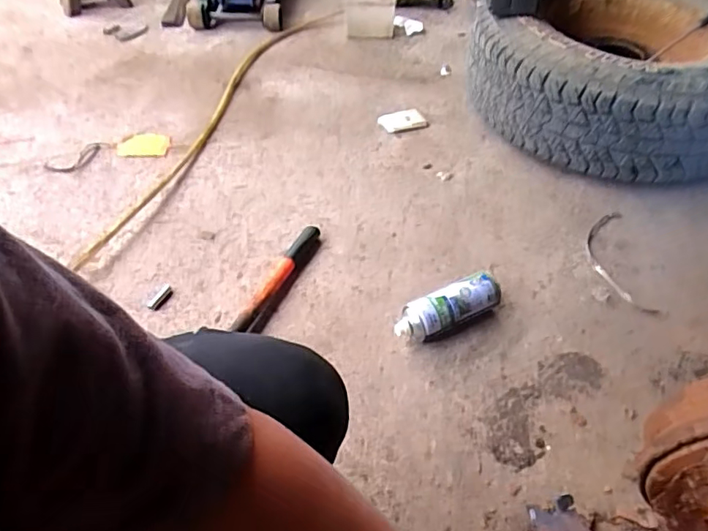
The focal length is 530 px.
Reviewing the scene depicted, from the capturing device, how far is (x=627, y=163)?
1.001 metres

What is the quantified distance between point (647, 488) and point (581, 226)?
0.550 meters

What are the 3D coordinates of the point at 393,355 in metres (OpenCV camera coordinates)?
(0.063, 0.142, 0.828)

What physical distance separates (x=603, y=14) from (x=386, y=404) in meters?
1.059

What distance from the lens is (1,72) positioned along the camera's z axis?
139.8 cm

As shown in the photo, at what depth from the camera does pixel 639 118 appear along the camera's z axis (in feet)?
3.066

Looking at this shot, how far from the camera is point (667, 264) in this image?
3.092 ft

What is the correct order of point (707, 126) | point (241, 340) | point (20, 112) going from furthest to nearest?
point (20, 112) → point (707, 126) → point (241, 340)

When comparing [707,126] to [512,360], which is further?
[707,126]

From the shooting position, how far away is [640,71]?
93.0 cm

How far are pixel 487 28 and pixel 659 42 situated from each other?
46.4 cm

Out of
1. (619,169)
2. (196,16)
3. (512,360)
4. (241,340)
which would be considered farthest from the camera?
(196,16)

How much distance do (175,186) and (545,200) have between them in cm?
75.5

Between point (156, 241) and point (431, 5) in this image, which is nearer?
point (156, 241)

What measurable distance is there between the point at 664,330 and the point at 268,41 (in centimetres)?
128.0

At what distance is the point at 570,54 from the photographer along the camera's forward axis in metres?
0.971

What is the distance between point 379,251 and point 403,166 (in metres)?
0.267

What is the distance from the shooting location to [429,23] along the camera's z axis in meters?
1.542

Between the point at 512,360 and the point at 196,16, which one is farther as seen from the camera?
the point at 196,16

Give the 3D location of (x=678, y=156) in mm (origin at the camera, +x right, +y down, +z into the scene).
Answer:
(622, -210, 964)

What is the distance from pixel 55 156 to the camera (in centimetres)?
117.4

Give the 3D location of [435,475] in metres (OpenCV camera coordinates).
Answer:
(0.111, 0.284, 0.708)

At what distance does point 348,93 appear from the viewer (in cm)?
131.3
